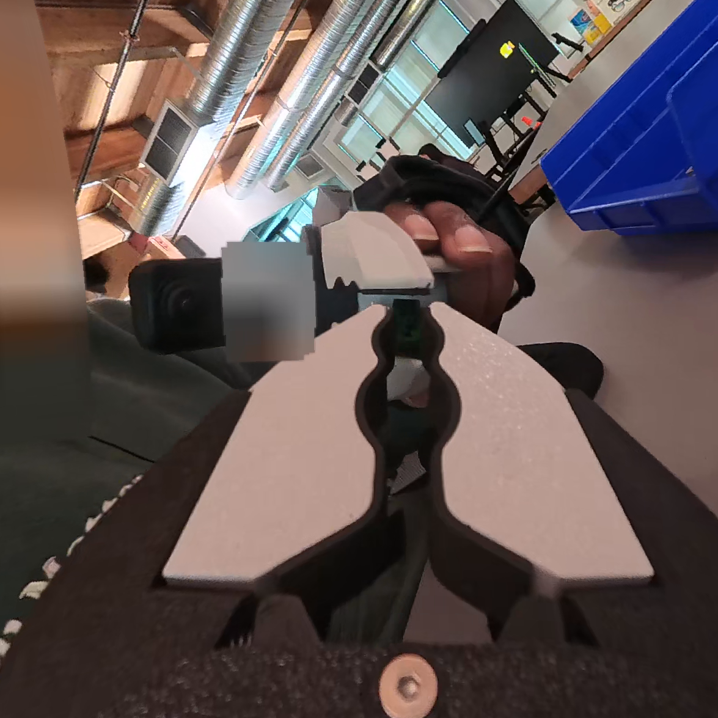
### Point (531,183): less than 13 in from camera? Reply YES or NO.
NO.

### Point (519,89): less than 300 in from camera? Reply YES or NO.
YES.

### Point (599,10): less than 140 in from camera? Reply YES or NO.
YES.

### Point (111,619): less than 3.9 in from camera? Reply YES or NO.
YES.

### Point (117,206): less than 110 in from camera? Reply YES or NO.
NO.

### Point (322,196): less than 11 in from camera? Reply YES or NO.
YES.

